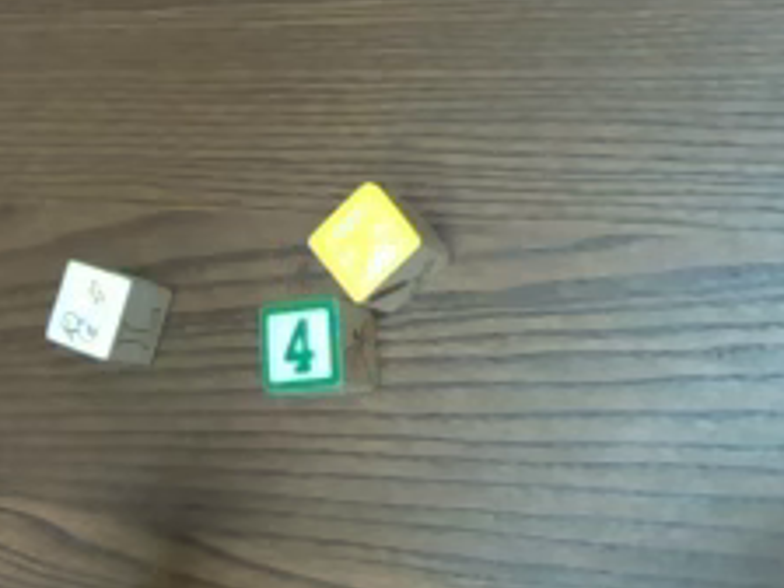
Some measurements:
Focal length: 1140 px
### Is pulling the yellow-faced cube located at 376,250 to the left in the photo a way to move it away from the white turtle-pictured cube located at 106,323?
No.

### If a bug swapped left and right in a detector, which object would it wrongly call the right one, the white turtle-pictured cube located at 106,323 or the yellow-faced cube located at 376,250?
The white turtle-pictured cube.

